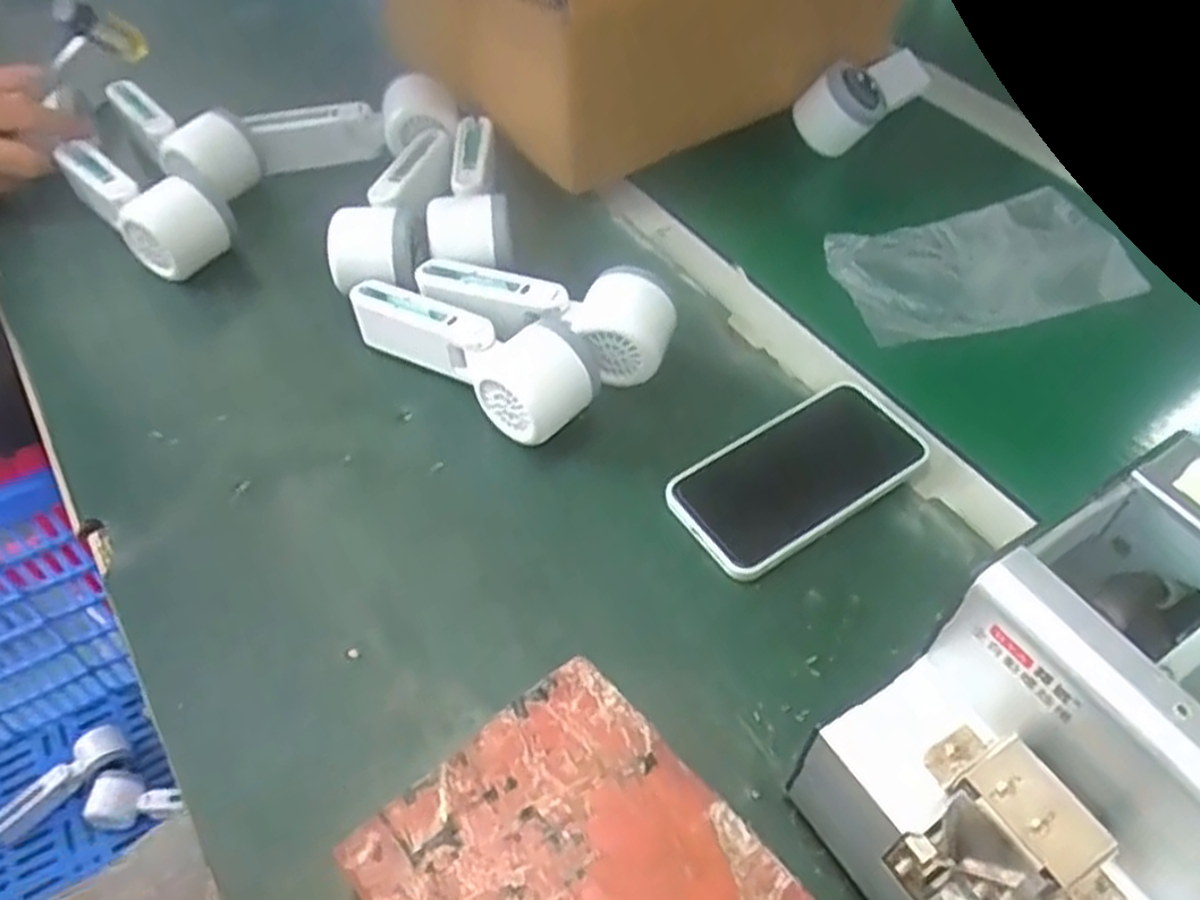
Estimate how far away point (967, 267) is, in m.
0.642
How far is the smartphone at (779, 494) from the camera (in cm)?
50.8
